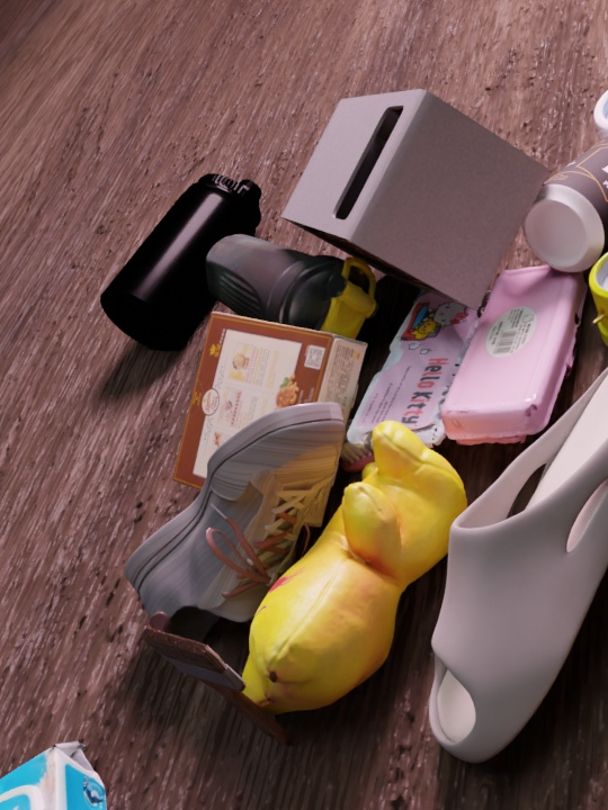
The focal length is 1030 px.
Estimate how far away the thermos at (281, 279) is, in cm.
92.6
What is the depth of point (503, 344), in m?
0.755
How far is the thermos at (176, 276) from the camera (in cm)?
106.1
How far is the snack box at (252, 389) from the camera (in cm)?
80.3
